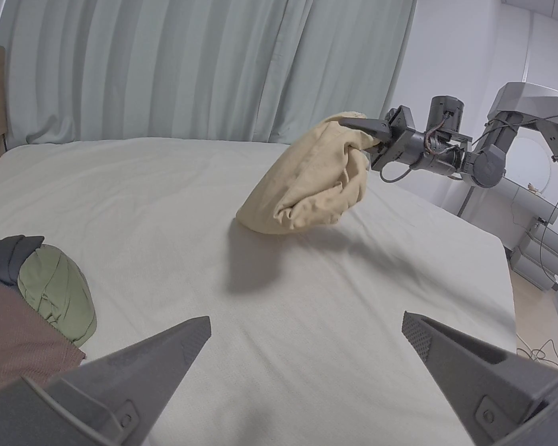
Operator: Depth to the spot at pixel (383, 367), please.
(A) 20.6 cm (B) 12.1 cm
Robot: A
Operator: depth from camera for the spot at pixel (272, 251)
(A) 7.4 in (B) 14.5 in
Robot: B
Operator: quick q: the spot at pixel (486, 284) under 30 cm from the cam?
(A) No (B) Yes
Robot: A
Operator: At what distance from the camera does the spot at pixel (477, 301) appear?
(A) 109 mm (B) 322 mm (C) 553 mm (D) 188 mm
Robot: B
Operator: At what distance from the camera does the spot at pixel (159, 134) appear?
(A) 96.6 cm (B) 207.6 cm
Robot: A
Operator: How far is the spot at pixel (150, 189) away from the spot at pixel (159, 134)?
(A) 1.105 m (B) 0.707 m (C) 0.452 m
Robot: B
